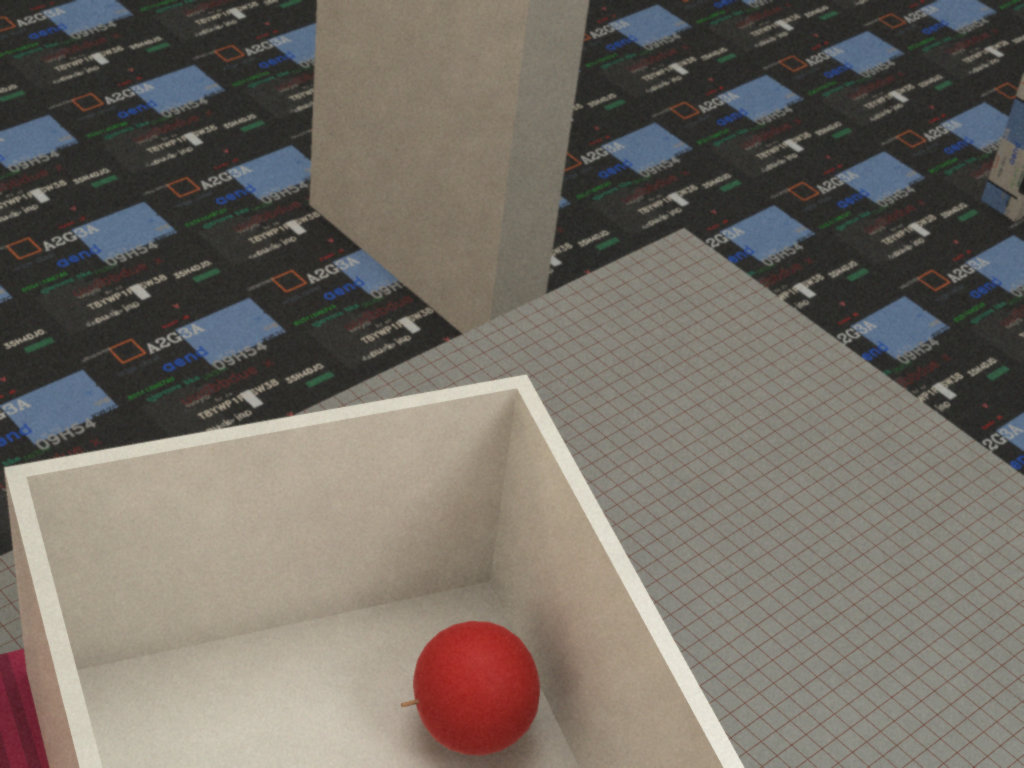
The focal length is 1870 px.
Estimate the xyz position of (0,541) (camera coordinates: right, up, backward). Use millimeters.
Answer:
(-646, -199, -2365)

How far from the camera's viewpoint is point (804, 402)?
1364 millimetres

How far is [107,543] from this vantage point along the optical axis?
1.049 meters

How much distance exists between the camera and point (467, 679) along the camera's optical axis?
1.046m

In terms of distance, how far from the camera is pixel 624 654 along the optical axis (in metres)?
0.996

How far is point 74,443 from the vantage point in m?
2.507

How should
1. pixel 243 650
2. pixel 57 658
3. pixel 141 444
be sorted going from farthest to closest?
pixel 243 650 > pixel 141 444 > pixel 57 658

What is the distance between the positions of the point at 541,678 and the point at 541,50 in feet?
4.632

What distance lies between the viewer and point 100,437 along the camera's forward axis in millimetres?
2521

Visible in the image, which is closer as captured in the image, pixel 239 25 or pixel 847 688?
pixel 847 688

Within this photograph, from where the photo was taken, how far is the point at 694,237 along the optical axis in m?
1.499

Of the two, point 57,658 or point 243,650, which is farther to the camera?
point 243,650

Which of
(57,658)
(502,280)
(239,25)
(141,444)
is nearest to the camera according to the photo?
(57,658)

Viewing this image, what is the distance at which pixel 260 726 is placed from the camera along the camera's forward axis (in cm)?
109.4

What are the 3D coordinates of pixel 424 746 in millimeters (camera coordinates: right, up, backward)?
(-51, -212, -1095)

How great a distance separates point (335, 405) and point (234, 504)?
25.4 centimetres

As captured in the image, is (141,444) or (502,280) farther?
(502,280)

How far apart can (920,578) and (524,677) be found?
1.066 ft

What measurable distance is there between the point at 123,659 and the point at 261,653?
0.269 ft

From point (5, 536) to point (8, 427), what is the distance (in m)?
0.201

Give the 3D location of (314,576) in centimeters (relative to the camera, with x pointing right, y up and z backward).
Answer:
(-11.9, -11.6, -113.2)

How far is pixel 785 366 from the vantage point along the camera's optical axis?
1.392 meters

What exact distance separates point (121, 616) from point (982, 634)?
21.51 inches
